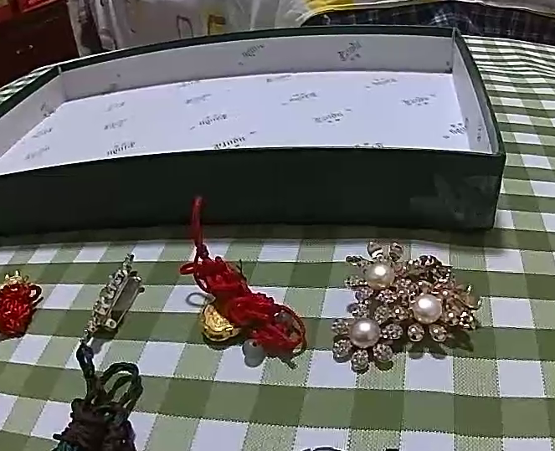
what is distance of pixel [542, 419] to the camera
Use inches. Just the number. 4.9
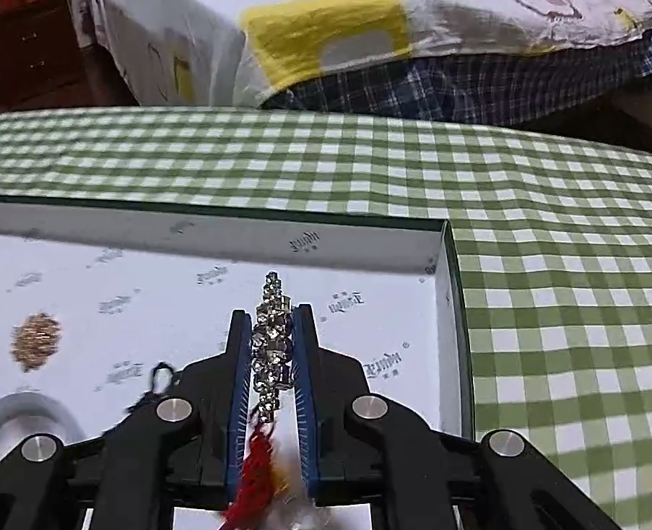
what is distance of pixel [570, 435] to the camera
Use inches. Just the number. 7.0
